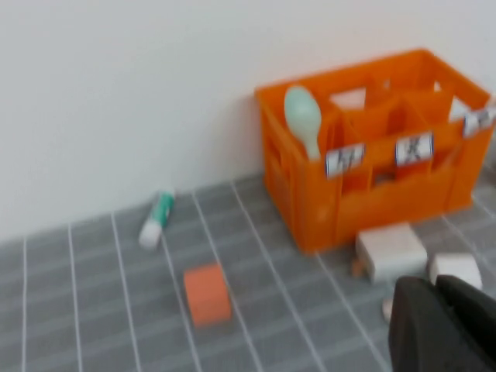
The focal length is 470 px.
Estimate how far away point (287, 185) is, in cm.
48.3
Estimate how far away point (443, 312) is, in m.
0.091
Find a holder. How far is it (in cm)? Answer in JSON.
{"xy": [372, 166], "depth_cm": 43.7}
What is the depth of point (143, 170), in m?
0.537
